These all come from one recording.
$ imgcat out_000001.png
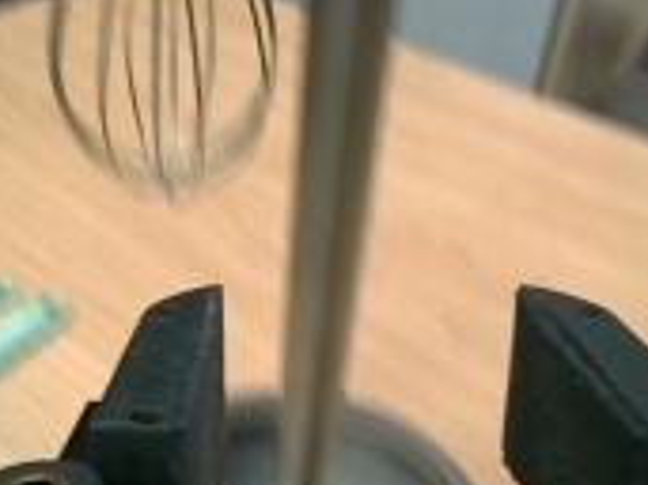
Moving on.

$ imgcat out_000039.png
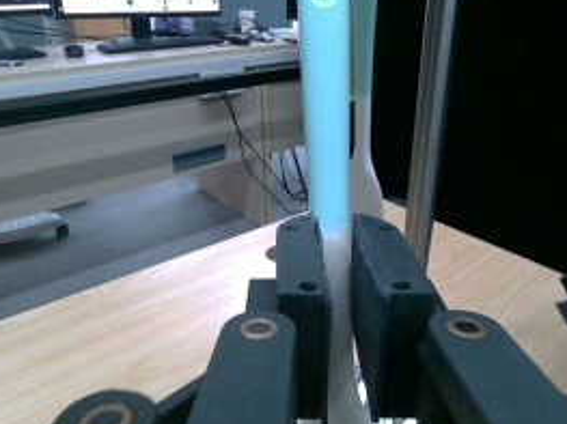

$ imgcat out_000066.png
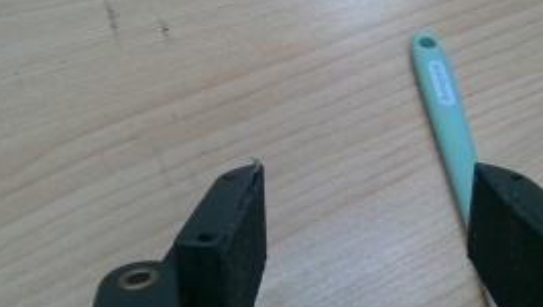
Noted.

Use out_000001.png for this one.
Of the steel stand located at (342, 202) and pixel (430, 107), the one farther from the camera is pixel (430, 107).
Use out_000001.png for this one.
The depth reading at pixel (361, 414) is 33.0 cm.
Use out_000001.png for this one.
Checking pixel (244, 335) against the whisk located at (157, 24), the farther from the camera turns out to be the whisk located at (157, 24).
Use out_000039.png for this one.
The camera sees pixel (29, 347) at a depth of 49.7 cm.
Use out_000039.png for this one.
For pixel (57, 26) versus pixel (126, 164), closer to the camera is pixel (126, 164).
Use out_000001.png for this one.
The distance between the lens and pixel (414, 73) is 58.9 cm.
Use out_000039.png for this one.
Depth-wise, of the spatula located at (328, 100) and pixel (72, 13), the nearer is the spatula located at (328, 100).
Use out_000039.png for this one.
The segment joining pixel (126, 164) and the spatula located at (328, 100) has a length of 154.2 cm.
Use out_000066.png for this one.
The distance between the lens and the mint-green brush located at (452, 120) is 16.7 cm.
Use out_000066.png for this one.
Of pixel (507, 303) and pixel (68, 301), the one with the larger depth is pixel (68, 301).
